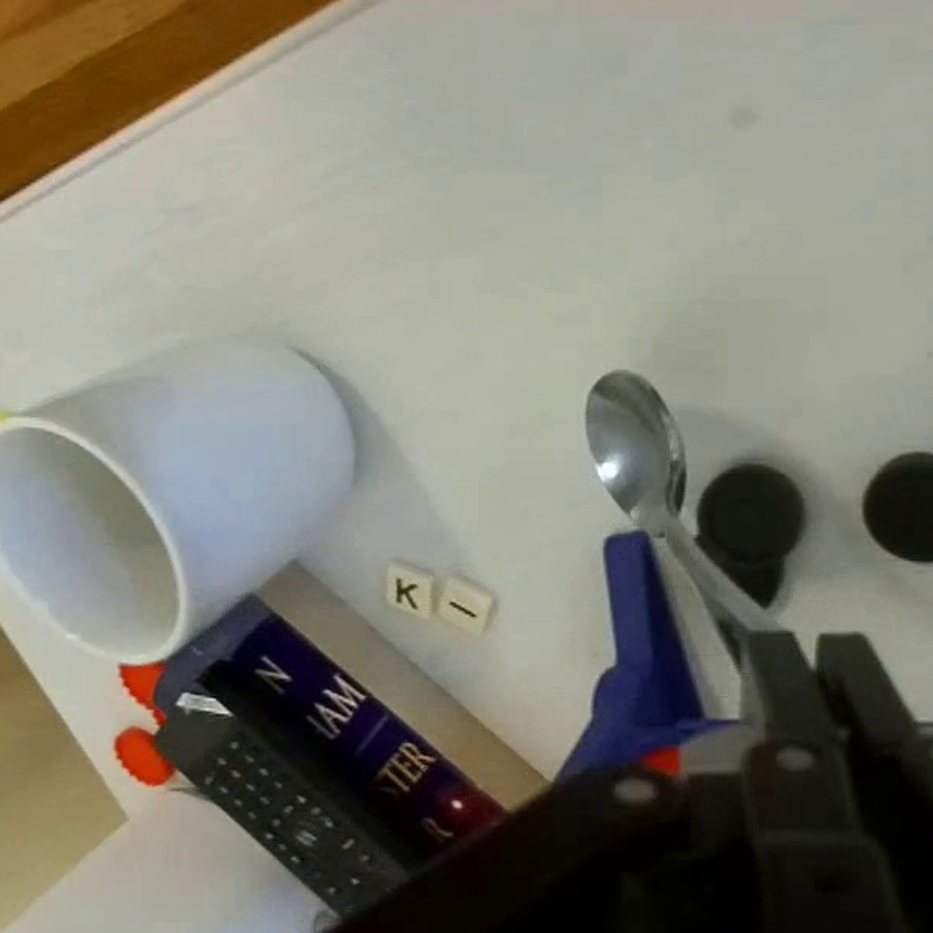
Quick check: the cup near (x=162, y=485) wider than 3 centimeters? yes
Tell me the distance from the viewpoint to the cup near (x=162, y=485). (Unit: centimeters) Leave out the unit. 31.1
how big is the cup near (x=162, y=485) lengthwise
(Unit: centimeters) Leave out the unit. 11.5
